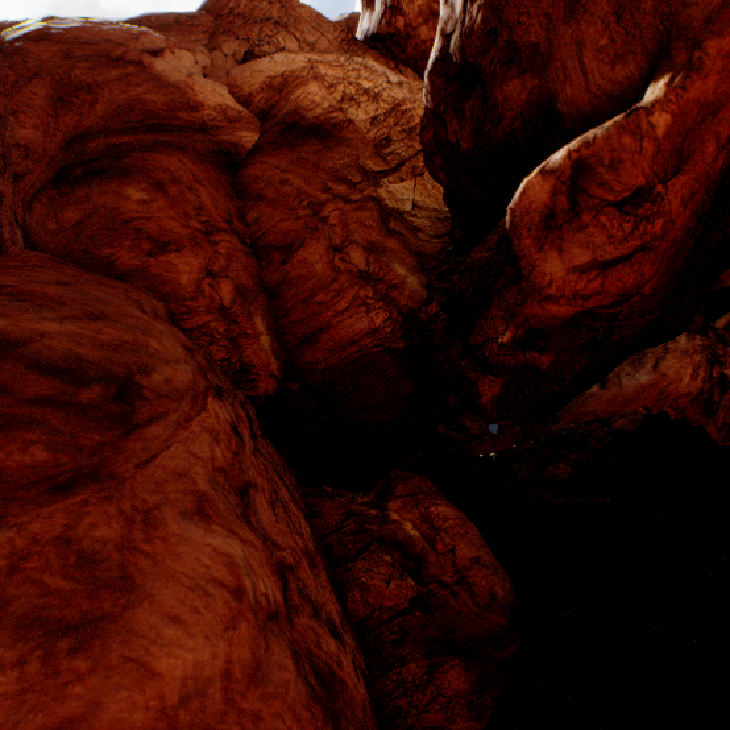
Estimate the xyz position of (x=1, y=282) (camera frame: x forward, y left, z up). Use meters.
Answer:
(10.71, 9.17, 2.05)

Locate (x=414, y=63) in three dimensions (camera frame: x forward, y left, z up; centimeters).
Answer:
(2568, -288, 1755)

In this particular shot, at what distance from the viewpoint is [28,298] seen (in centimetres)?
1002

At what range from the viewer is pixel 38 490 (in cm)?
724

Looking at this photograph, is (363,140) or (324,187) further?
(363,140)

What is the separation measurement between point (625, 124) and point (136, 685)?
12.1 m

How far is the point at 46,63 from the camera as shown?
17.3 meters

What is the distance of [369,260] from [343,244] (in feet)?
3.78

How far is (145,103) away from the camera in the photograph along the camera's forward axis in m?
16.4

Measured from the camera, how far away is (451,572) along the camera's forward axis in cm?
1241

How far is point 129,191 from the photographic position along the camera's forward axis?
1420 centimetres

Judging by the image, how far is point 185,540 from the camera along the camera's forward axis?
25.3 ft

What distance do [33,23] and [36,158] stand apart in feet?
30.7

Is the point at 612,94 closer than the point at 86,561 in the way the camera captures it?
No

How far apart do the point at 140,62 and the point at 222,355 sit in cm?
1284

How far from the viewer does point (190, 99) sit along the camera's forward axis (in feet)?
56.0

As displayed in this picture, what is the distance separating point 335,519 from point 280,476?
2376 millimetres

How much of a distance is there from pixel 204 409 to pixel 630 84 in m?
11.3

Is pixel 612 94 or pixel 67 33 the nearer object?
pixel 612 94

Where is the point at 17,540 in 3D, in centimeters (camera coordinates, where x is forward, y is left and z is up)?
(653, 553, -281)

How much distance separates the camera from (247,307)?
51.0 feet

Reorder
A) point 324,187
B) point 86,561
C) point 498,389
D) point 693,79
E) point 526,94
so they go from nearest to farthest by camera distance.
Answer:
point 86,561, point 693,79, point 526,94, point 498,389, point 324,187

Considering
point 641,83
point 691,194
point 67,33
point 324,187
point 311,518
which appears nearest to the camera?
point 641,83
